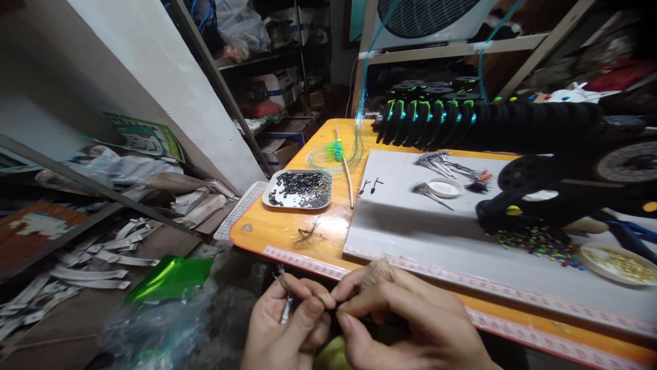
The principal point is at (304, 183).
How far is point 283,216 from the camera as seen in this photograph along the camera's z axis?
30.0 centimetres

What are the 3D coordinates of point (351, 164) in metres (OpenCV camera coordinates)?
(0.118, -0.063, 0.409)

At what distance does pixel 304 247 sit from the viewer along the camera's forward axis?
0.251 meters

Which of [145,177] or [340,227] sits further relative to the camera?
[145,177]

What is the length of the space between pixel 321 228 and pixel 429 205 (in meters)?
0.188

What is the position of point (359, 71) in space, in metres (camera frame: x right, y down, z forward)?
(0.177, -0.477, 0.524)

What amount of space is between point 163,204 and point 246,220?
0.709 meters

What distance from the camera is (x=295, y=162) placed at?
1.405ft

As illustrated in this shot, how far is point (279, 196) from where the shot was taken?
0.338 meters

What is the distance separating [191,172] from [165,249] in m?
0.474

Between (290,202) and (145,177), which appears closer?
(290,202)

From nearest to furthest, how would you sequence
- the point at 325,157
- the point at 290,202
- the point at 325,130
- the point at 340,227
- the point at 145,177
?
1. the point at 340,227
2. the point at 290,202
3. the point at 325,157
4. the point at 325,130
5. the point at 145,177

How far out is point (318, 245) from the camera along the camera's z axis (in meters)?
0.251

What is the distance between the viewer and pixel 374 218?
0.863 feet

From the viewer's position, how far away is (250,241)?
10.60 inches

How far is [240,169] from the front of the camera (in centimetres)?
91.4

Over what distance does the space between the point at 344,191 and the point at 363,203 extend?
62 mm

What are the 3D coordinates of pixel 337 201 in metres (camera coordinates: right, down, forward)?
(0.064, 0.047, 0.321)

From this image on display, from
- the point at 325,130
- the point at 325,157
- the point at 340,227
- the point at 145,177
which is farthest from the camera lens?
the point at 145,177

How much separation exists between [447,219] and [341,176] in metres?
0.211

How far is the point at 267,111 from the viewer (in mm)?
1069

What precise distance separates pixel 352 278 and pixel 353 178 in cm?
25.6
